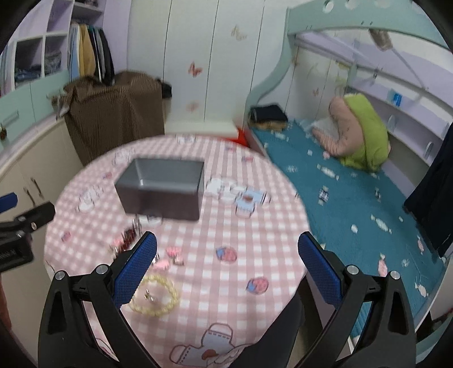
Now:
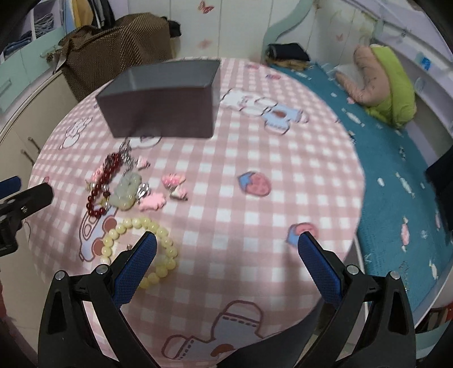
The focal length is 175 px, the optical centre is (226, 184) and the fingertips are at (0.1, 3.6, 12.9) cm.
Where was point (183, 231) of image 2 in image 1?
[182, 283]
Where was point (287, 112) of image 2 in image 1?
[253, 196]
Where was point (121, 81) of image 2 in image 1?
[131, 172]
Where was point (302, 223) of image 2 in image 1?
[258, 278]
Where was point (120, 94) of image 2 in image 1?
[131, 186]
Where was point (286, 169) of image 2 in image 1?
[249, 243]
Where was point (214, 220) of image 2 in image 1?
[201, 277]
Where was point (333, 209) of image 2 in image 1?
[282, 267]
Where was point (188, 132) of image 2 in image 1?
[182, 217]
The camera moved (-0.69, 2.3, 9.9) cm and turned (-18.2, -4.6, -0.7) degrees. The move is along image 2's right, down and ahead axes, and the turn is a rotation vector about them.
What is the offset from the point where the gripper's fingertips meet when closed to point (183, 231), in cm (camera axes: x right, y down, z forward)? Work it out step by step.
Same point in image 1: (182, 283)
Lens distortion: too large to triangulate
Estimated depth ≈ 13.8 cm
Right of the camera ≈ -3.6 cm
Down from the camera ≈ 3.9 cm
From the fingertips = (right, down, depth) - fingertips = (-3.6, 3.9, 13.8) - (0.1, 3.6, 12.9) = (-3.7, 0.3, 0.9) cm
Would the fingertips close on that exact spot? maybe
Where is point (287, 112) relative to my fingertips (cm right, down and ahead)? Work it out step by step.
Same point in image 1: (253, 196)
Lens distortion: too large to triangulate
Estimated depth ≈ 23.5 cm
Right of the camera ≈ 9.1 cm
Down from the camera ≈ -10.7 cm
From the fingertips = (right, down, depth) - fingertips = (9.1, -10.7, 23.5) - (0.1, 3.6, 12.9) = (9.0, -14.3, 10.6) cm
Would the fingertips close on that exact spot? no
